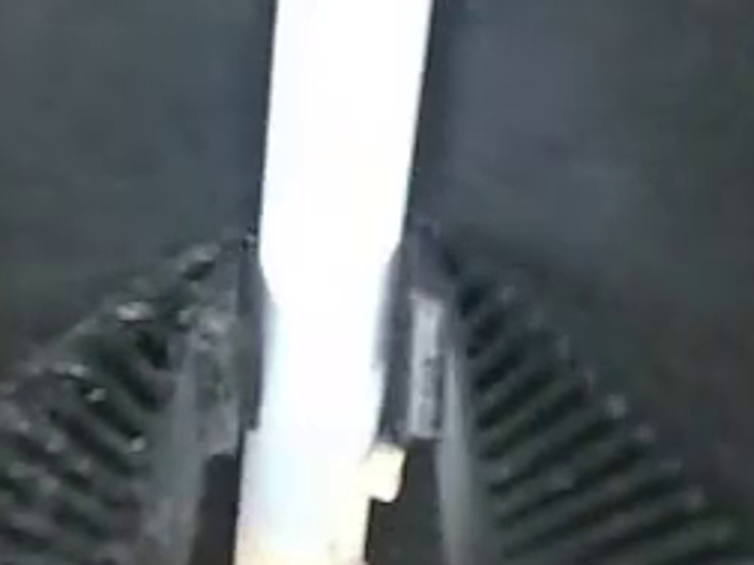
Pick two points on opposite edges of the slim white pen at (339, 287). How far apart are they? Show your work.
Actual size ≈ 1.3 cm
Opposite edges: (259, 281), (393, 291)
Apparent size = √((393 - 259)² + (291 - 281)²) = 134 px
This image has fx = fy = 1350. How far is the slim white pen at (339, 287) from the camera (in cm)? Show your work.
Distance = focal length · actual size / apparent size = 1350 · 1.3 / 134 = 13.1 cm
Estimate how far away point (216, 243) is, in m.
0.128
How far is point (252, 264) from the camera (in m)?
0.128
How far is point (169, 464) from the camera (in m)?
0.104
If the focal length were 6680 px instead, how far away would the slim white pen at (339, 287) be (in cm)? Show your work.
Distance = focal length · actual size / apparent size = 6680 · 1.3 / 134 = 64.8 cm
